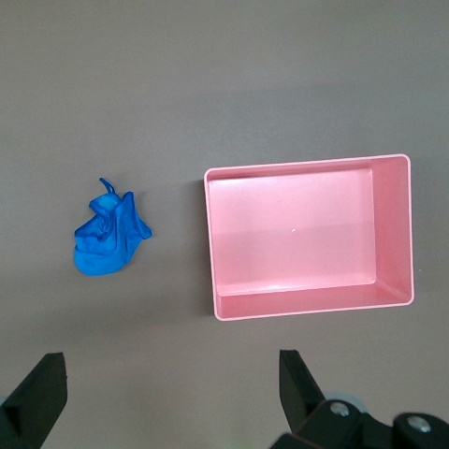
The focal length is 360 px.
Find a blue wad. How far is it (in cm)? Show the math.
Location: (109, 238)
Endpoints: (94, 275), (132, 192)
Size in the image = sqrt((132 - 94)^2 + (275 - 192)^2) = 91 px
Physical size ≈ 16.2 cm
Distance = focal length * physical size / size in the image = 360 * 16.2 / 91 = 64.1 cm
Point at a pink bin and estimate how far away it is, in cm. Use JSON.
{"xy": [311, 303], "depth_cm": 60.3}
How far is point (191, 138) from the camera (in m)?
0.642
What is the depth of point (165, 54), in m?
0.627
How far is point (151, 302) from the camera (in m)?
0.670
